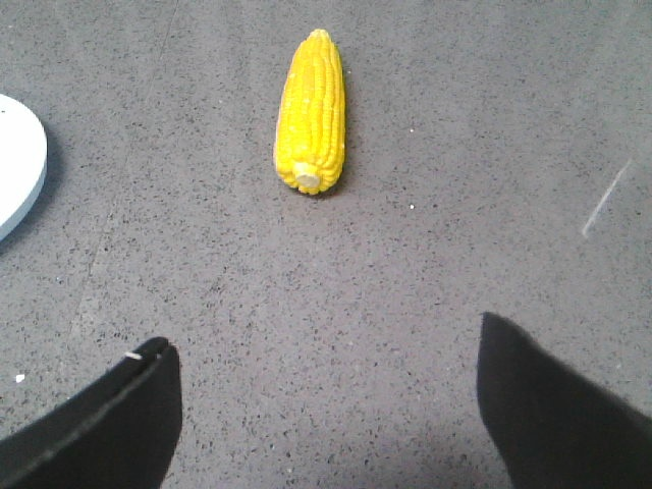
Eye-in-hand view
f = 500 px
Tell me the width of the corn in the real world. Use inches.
The width of the corn is 2.0 in.

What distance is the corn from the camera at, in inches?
The corn sits 13.6 in from the camera.

